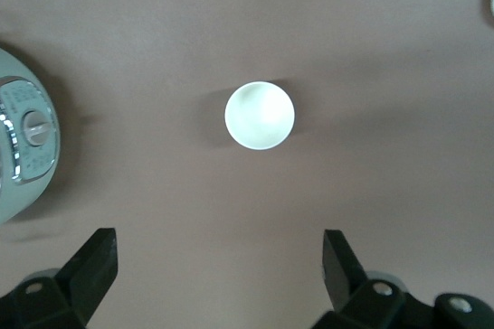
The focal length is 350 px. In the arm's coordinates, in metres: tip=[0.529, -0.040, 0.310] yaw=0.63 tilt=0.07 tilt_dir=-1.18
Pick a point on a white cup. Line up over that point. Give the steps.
White cup: pixel (260, 112)
Where the gripper would land: (236, 137)
Gap right in the image ≈ 0.028 m
Gap up in the image ≈ 0.025 m
Image right, in the arm's axes = (cos(yaw), sin(yaw)) = (cos(0.63), sin(0.63)) = (0.808, 0.589)
Image up, in the arm's axes = (-sin(yaw), cos(yaw)) = (-0.589, 0.808)
Move = gap right × image right + gap up × image up = 0.028 × (0.808, 0.589) + 0.025 × (-0.589, 0.808) = (0.008, 0.037) m
Target = tip + move = (0.529, -0.040) + (0.008, 0.037) = (0.537, -0.003) m
Length of the move = √(0.008² + 0.037²) = 0.038 m
Lined up before the move (within 0.02 m)? 0.038 ≥ 0.02, so no
